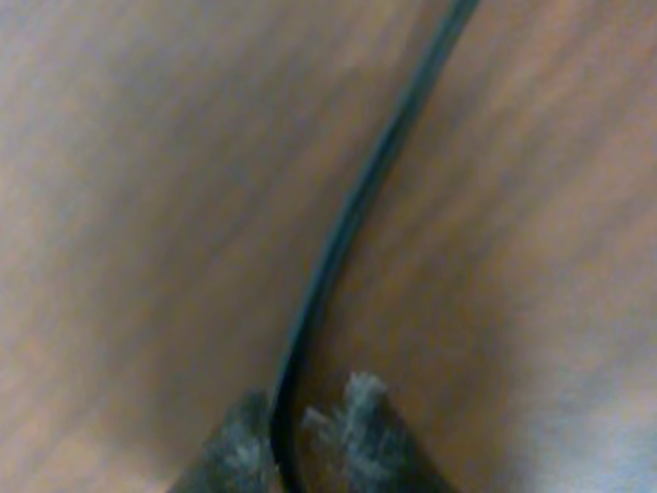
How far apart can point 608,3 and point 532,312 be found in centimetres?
5.6

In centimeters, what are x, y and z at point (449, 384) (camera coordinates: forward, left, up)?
(9.6, -2.2, -2.5)

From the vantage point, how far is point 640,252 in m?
0.091

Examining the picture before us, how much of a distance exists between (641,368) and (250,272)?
0.072 m

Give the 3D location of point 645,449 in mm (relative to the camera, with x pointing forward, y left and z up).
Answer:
(90, -54, -34)

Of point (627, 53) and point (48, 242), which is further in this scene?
point (48, 242)

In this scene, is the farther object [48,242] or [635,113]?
[48,242]

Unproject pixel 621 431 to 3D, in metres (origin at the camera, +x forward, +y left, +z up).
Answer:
(0.091, -0.050, -0.032)

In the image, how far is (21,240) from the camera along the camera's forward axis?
0.113m

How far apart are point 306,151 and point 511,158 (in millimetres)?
38

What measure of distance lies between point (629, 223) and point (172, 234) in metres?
0.086

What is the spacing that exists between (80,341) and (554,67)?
110mm

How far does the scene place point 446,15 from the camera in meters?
0.097

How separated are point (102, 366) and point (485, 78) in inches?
3.82

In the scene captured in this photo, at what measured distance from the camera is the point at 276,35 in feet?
0.338

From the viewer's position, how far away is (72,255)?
0.111 m

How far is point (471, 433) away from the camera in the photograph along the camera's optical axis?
95mm

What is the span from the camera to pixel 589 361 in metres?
0.092

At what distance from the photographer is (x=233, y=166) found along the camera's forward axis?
104mm

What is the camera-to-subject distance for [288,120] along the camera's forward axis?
102mm
